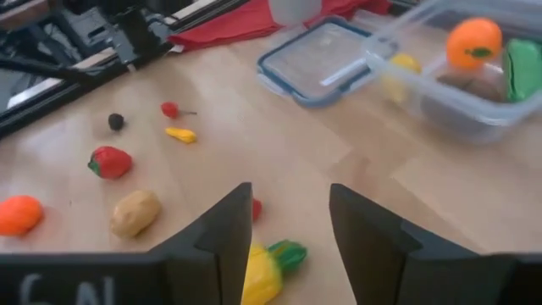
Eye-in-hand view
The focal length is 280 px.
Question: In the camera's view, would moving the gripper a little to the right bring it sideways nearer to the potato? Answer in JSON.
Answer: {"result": "no"}

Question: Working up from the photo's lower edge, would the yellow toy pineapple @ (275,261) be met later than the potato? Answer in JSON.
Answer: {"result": "no"}

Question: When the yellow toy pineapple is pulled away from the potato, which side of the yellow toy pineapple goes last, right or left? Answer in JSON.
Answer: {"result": "left"}

